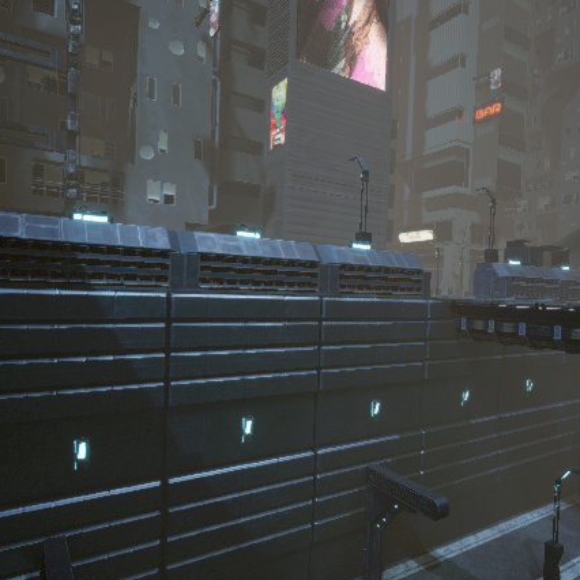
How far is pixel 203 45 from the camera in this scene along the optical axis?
27.4m

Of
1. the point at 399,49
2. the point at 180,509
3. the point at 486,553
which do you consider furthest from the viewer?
the point at 399,49

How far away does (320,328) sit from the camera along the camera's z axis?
1700 cm

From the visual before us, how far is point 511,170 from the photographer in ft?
174

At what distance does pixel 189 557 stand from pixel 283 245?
37.5 feet

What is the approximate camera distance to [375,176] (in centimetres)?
3326

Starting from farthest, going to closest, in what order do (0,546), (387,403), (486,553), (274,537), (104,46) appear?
(104,46), (486,553), (387,403), (274,537), (0,546)

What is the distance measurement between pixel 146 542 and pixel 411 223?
50.4 metres

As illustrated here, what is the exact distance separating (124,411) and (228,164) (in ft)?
69.0

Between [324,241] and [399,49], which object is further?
[399,49]

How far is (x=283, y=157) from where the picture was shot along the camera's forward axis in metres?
29.3

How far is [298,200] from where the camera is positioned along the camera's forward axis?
29.6 meters

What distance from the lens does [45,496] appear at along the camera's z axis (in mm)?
11874

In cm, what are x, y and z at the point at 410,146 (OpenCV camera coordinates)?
(1523, -1827, 5716)

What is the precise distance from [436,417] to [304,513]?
816 centimetres

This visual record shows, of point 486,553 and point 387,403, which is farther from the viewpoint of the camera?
point 486,553

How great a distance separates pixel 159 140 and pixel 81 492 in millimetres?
20131

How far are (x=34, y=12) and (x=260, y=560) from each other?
2783cm

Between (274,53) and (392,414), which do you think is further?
(274,53)

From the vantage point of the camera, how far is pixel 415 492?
16.1 metres

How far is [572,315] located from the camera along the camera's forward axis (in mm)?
16543

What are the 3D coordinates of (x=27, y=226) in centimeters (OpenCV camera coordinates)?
(-748, -179, 1207)

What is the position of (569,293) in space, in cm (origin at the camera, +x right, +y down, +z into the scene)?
(1715, 26, 2779)
